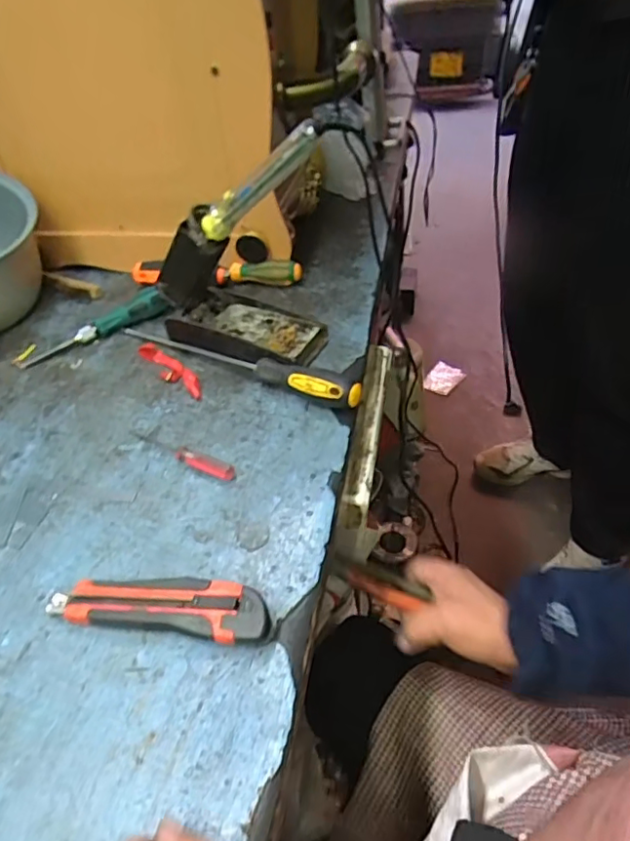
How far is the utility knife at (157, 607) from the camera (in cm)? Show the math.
Opposite edges: (48, 598), (270, 628)
Physical span across the view ≈ 15.4 cm
Apparent span = √((270 − 48)² + (628 − 598)²) = 224 px
Focal length ≈ 580 px
Distance from the camera = focal length × physical span ÷ apparent span = 580 × 15.4 ÷ 224 = 39.9 cm
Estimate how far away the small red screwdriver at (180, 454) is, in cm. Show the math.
Opposite edges: (133, 435), (236, 474)
Physical span across the view ≈ 9.5 cm
Apparent span = √((236 − 133)² + (474 − 435)²) = 110 px
Distance from the camera = focal length × physical span ÷ apparent span = 580 × 9.5 ÷ 110 = 50.1 cm
